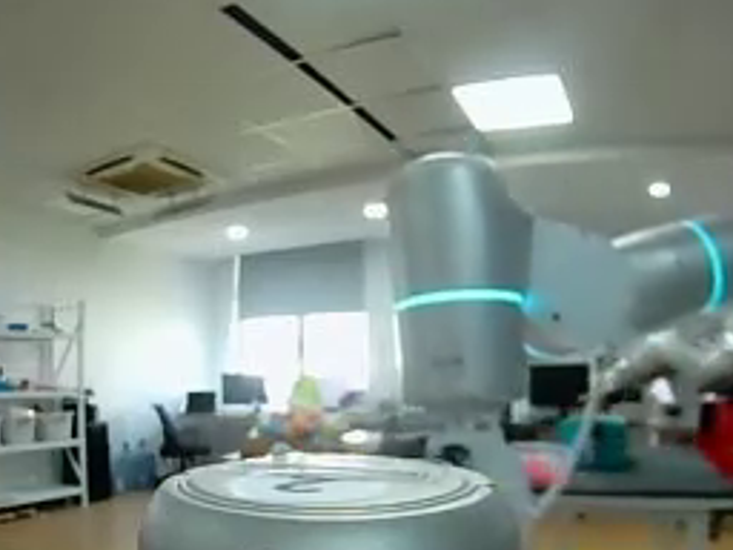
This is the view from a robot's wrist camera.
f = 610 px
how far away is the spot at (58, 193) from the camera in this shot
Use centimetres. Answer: 450.4 centimetres.
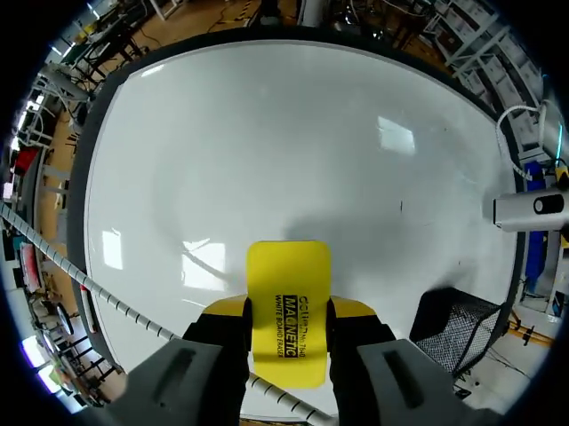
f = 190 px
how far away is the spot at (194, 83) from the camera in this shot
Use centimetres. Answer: 17.5 centimetres.
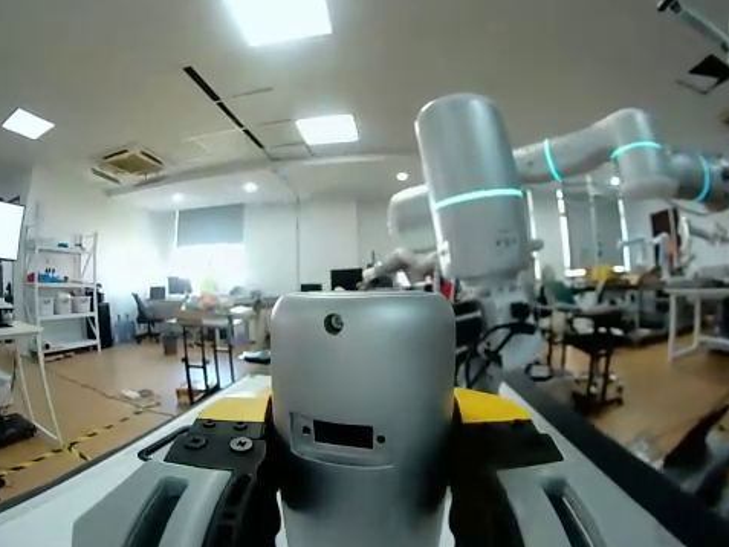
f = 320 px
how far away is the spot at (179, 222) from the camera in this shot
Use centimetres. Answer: 497.9 centimetres.
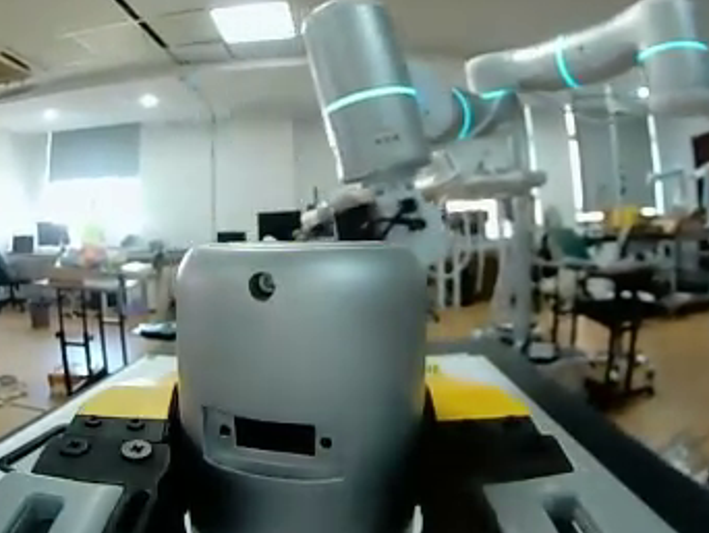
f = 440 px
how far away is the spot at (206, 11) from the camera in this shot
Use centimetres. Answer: 272.2 centimetres.
